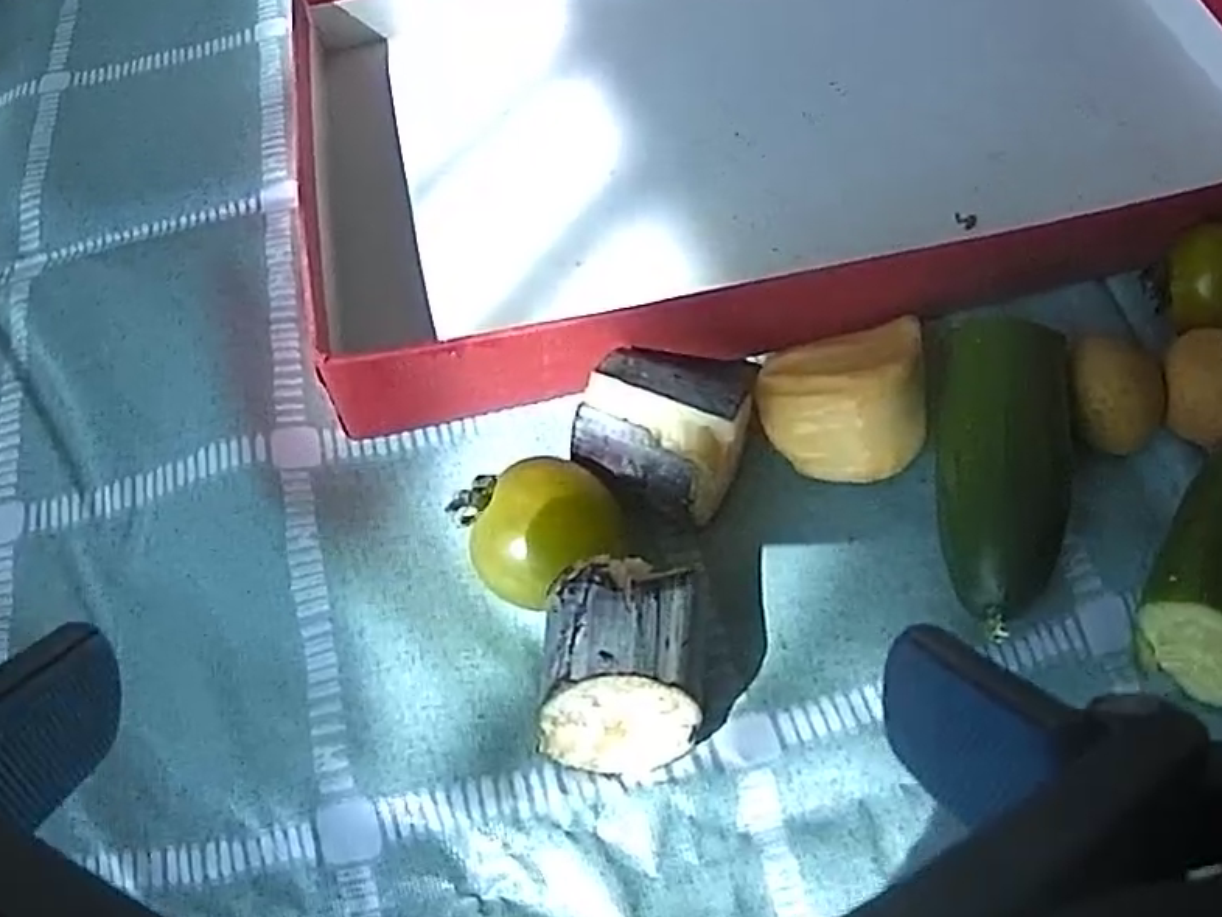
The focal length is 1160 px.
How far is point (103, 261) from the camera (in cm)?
36.3
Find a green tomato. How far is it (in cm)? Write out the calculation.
Position in the image: (549, 521)
Edges: (473, 569), (604, 481)
Span in the image = sqrt((604 - 473)**2 + (569 - 481)**2) = 158 px
Real span ~ 3.5 cm
Distance from the camera = focal length * real span / span in the image = 1160 * 3.5 / 158 = 25.7 cm
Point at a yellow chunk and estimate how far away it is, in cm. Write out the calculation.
Position in the image: (848, 381)
Edges: (765, 435), (926, 389)
Span in the image = sqrt((926 - 765)**2 + (435 - 389)**2) = 167 px
Real span ~ 4.0 cm
Distance from the camera = focal length * real span / span in the image = 1160 * 4.0 / 167 = 27.8 cm
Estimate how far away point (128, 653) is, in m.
0.275
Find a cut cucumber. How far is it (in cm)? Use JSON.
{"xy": [1221, 588], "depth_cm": 20.9}
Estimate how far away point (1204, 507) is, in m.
0.229
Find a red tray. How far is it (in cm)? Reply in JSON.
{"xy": [697, 342], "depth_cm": 28.7}
